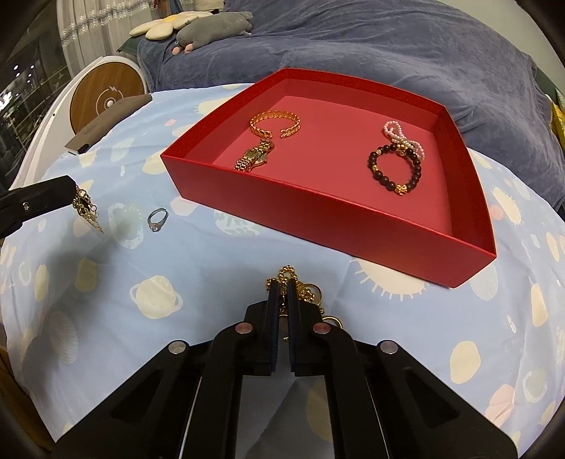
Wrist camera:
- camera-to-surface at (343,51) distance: 554 mm
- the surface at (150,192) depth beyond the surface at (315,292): 55 mm
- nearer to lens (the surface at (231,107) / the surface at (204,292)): the surface at (204,292)
